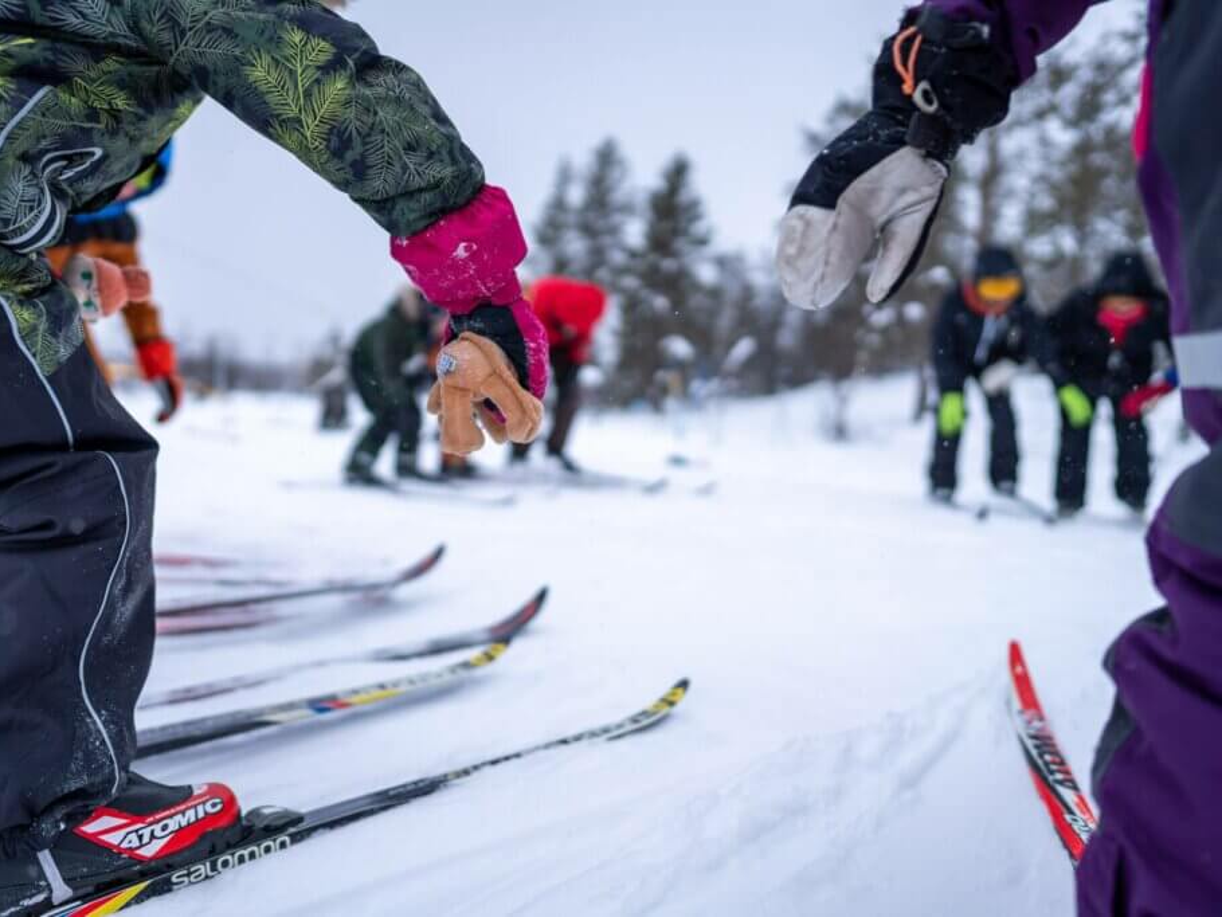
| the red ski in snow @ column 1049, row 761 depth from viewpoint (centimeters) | 111 |
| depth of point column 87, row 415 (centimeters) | 84 |
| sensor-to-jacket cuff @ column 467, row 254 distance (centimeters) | 85 |
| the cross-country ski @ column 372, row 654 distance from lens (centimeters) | 148 |
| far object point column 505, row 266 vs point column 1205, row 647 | point column 505, row 266 |
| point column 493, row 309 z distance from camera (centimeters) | 89 |
